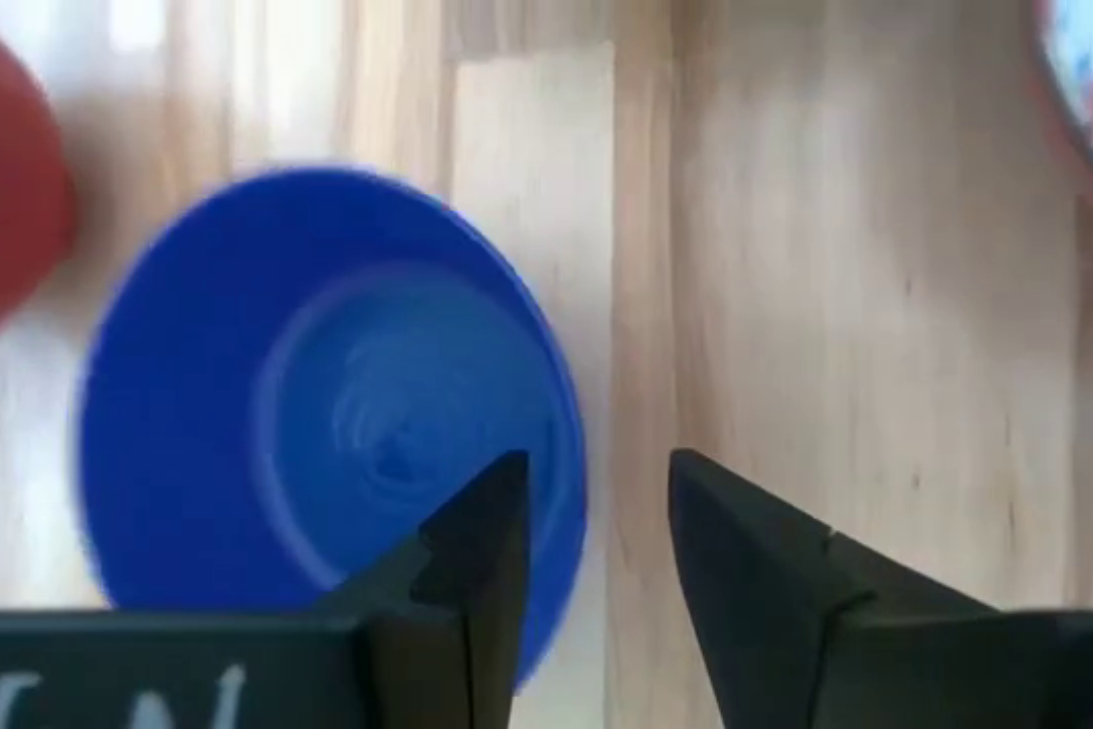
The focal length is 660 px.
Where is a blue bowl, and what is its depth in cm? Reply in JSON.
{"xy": [328, 365], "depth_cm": 17.6}
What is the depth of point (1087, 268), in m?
0.13
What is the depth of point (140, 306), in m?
0.14
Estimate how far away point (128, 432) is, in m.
0.15
